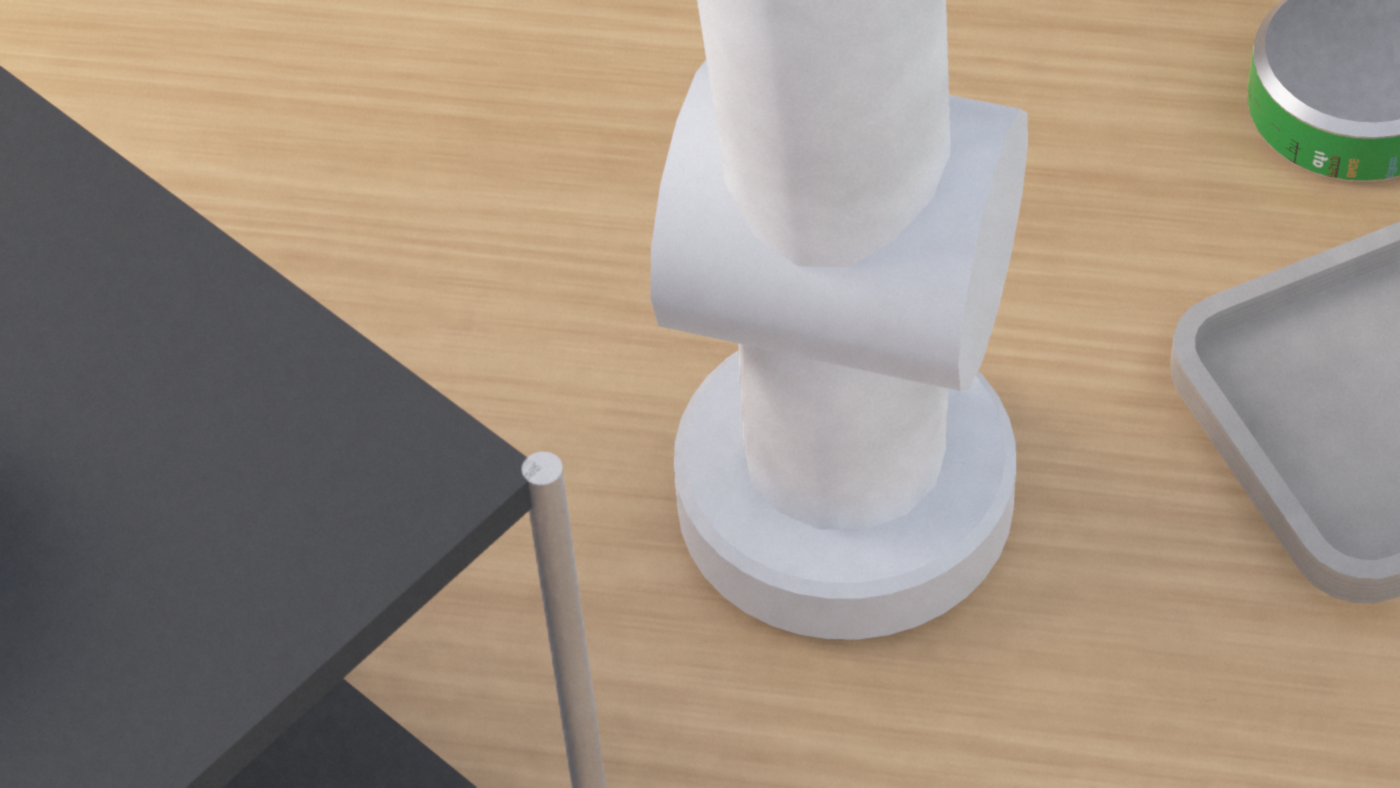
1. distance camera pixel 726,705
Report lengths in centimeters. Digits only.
110.1
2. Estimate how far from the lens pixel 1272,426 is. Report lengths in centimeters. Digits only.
115.9
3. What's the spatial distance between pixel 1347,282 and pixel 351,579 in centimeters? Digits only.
51.3
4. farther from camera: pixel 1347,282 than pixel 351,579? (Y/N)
Y
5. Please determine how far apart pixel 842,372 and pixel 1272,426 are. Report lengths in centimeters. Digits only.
21.4
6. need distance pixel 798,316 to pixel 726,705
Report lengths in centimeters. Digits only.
17.7
